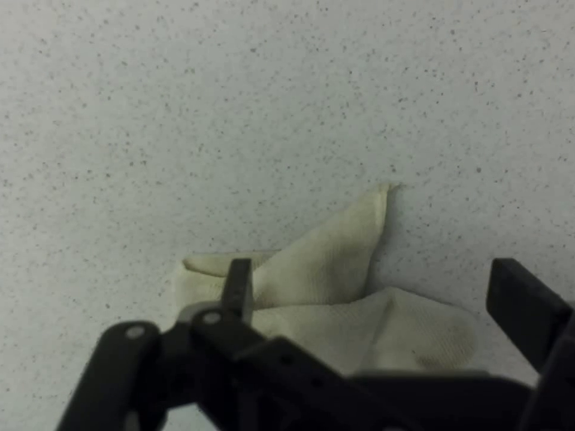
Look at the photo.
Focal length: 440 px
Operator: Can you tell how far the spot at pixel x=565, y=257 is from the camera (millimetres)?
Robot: That's 271mm.
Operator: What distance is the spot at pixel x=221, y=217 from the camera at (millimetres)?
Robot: Approximately 250mm.
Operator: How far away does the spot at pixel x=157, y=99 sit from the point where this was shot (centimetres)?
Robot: It's 23.1cm away.
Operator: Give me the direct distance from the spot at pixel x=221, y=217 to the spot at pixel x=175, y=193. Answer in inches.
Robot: Estimated: 1.1in.
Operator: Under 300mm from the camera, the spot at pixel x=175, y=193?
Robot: yes
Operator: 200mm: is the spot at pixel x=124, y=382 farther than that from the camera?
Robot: no
